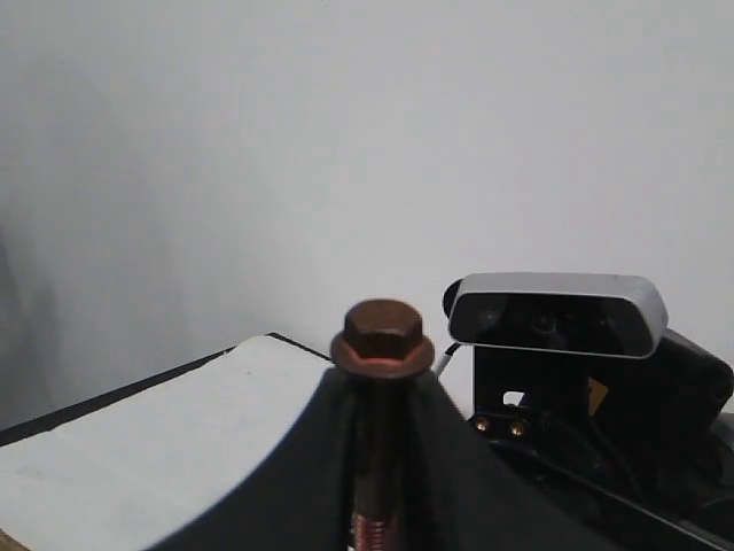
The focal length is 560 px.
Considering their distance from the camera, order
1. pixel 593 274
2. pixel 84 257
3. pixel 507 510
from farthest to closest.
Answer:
pixel 84 257 > pixel 593 274 > pixel 507 510

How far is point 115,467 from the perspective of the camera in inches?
20.64

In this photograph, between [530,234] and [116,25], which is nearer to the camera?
[530,234]

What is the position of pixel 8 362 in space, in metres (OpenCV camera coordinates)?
(-0.787, 0.244, 1.254)

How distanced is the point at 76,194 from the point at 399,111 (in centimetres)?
67.9

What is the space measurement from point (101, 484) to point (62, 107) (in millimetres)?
797

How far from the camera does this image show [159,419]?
615 mm

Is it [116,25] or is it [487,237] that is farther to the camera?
[116,25]

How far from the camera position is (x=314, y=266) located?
0.849 metres

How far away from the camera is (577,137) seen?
656 mm

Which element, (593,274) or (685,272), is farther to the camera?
(685,272)

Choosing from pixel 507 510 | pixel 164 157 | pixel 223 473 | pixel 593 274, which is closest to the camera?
pixel 507 510

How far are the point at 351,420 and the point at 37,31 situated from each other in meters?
1.212

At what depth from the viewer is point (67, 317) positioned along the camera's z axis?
114.2 centimetres

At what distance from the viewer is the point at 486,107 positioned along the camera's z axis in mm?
697

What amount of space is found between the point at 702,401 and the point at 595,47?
51.8 cm

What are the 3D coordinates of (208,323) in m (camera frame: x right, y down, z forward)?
(-0.272, 0.123, 0.968)

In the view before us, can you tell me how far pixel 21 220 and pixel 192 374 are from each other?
0.693 meters

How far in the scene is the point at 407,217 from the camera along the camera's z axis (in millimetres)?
767

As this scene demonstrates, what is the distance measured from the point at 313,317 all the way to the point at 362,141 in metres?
0.277

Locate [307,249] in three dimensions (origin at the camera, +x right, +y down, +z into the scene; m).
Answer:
(-0.090, -0.002, 0.851)

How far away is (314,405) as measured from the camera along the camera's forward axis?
9.7 centimetres

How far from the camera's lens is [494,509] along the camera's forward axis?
0.227 ft
